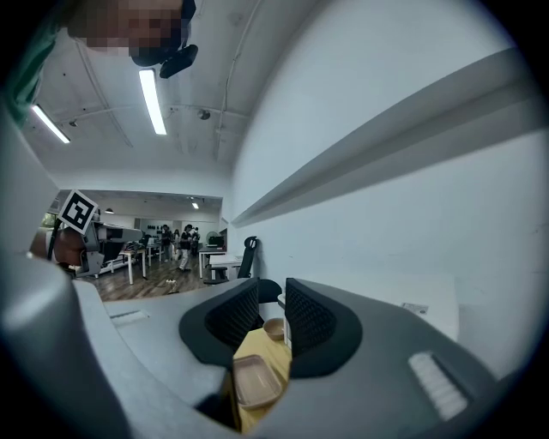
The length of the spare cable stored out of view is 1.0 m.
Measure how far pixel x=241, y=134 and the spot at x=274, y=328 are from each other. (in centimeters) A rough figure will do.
301 centimeters
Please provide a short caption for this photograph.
Gripper's fisheye view of an indoor workspace
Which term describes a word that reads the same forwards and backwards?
Such a word is called a palindrome.
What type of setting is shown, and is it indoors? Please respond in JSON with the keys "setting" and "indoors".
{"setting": "open workspace", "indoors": true}
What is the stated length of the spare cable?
The stated length of the spare cable is 1.0 m.
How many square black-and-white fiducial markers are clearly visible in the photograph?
One marker
